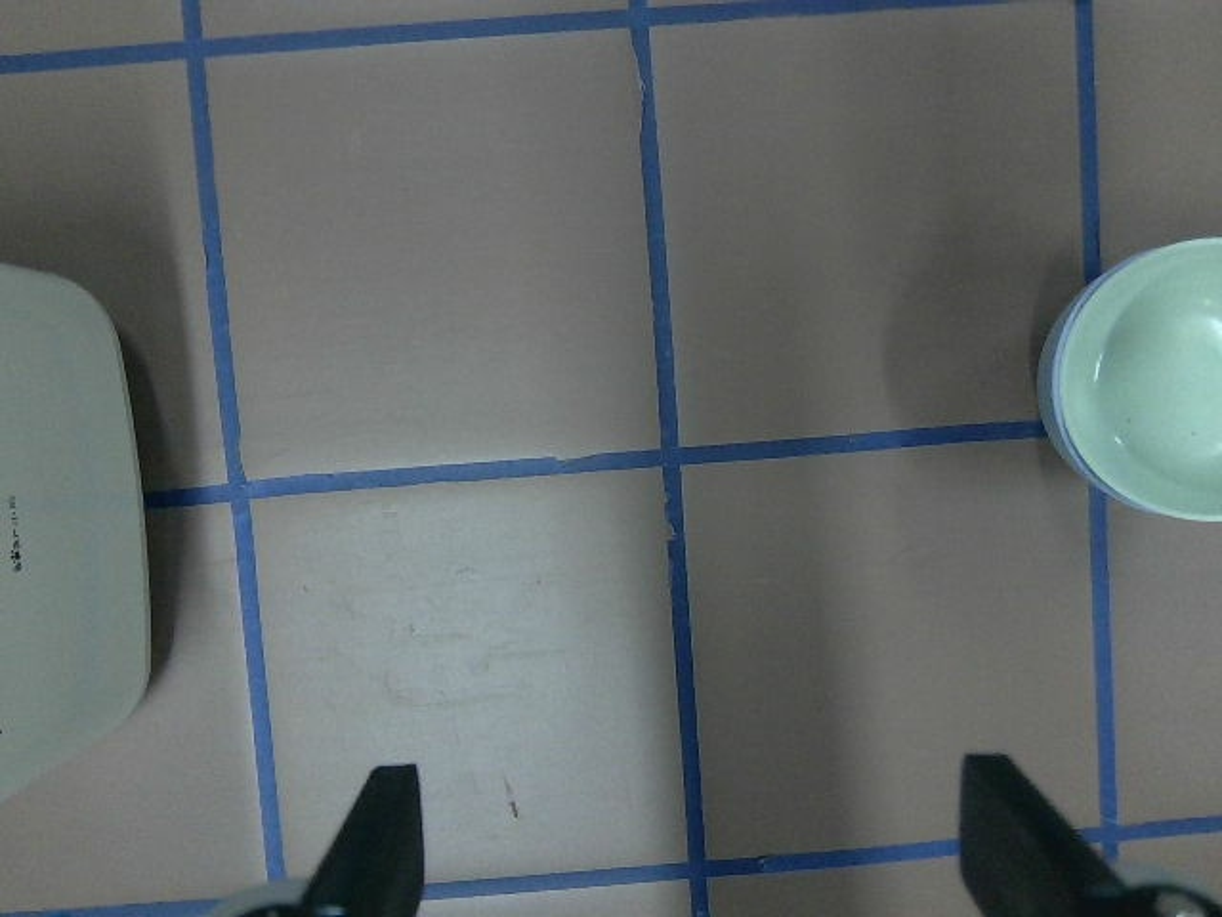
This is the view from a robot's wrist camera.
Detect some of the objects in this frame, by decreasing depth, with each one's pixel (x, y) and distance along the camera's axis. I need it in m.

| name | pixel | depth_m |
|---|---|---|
| light green bowl | [1131, 373] | 0.478 |
| white plastic container | [75, 598] | 0.408 |

